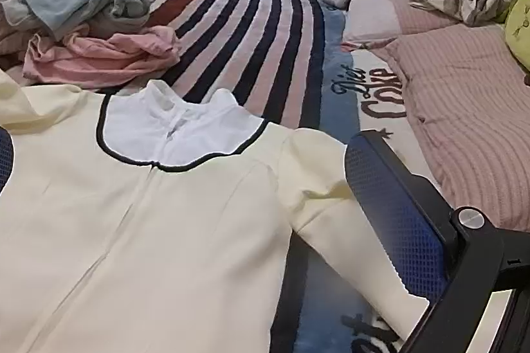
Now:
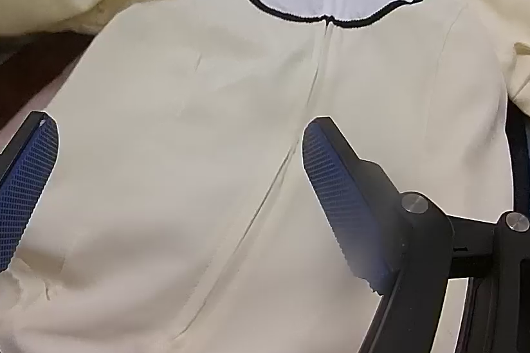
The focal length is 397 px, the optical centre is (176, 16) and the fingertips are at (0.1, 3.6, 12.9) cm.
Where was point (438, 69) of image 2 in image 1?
[227, 210]
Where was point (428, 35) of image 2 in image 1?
[226, 183]
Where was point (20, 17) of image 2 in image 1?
out of view
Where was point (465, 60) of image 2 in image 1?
[246, 204]
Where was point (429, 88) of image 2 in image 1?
[216, 223]
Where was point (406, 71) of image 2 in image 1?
[203, 210]
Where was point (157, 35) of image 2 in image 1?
[19, 164]
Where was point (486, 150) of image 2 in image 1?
[255, 271]
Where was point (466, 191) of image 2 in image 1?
[224, 298]
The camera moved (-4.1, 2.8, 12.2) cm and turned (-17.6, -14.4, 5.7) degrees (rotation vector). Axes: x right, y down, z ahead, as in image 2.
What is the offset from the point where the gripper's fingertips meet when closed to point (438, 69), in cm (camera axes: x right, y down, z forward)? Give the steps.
Same point in image 1: (227, 210)
Lens distortion: too large to triangulate
Estimated depth ≈ 25.3 cm
Right of the camera ≈ 20.1 cm
Down from the camera ≈ 4.1 cm
From the fingertips = (right, down, depth) - fingertips = (20.1, 4.1, 25.3) - (0.1, 3.6, 12.9) = (20.0, 0.5, 12.4) cm
Would the fingertips close on that exact spot? no
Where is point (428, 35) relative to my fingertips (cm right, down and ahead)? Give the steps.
Same point in image 1: (226, 183)
Lens distortion: too large to triangulate
Estimated depth ≈ 28.9 cm
Right of the camera ≈ 21.6 cm
Down from the camera ≈ 1.6 cm
From the fingertips = (right, down, depth) - fingertips = (21.6, 1.6, 28.9) - (0.1, 3.6, 12.9) = (21.5, -2.0, 16.0) cm
Would the fingertips close on that exact spot? no
